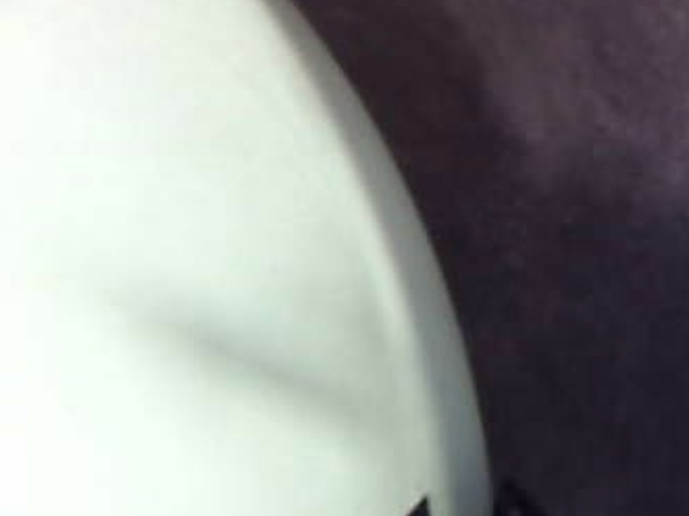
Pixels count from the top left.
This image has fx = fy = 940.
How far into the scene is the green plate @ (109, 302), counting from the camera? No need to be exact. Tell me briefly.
From the viewpoint of this photo, the green plate @ (109, 302) is 19 cm away.
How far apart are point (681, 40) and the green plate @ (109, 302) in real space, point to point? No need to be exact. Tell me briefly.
The distance separating point (681, 40) and the green plate @ (109, 302) is roughly 12 cm.
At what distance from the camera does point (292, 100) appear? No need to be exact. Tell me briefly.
The camera sees point (292, 100) at a depth of 14 cm.
